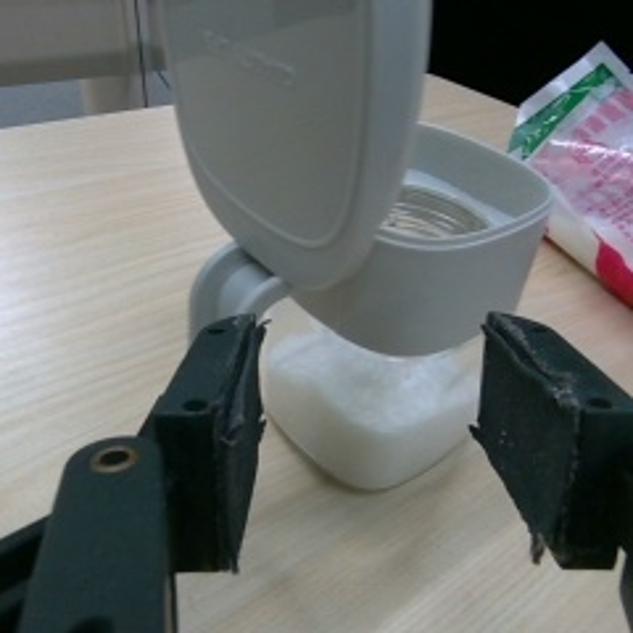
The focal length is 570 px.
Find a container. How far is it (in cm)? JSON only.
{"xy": [402, 249], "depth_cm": 13.8}
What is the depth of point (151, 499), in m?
0.06
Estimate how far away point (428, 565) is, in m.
0.18
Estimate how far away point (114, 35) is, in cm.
149.9
